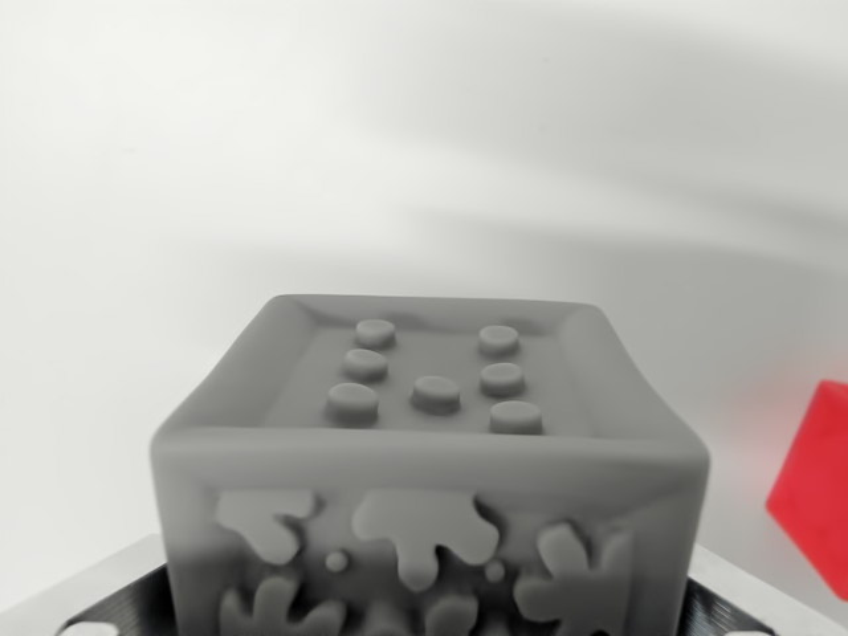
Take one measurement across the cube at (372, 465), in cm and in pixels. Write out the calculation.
Actual size ≈ 5.8 cm
Endpoints: (153, 465), (706, 465)
Size in pixels = 706 - 153 = 553 px
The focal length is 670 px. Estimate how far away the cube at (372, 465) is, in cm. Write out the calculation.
Depth = focal length * actual size / size in pixels = 670 * 5.8 / 553 = 7.0 cm
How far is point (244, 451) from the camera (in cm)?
7.0
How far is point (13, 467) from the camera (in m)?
0.251
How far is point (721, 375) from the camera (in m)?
0.241
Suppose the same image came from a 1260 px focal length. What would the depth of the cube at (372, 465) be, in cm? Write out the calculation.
Depth = focal length * actual size / size in pixels = 1260 * 5.8 / 553 = 13.2 cm
